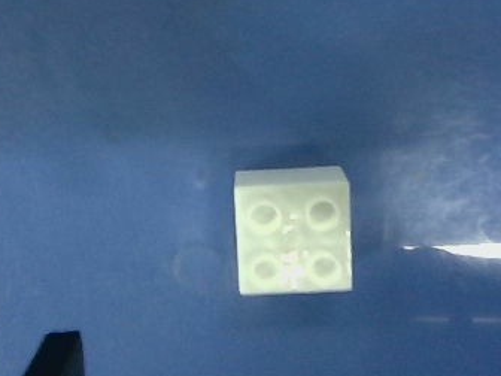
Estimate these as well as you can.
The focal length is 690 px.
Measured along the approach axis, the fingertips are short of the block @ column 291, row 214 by 34 mm.
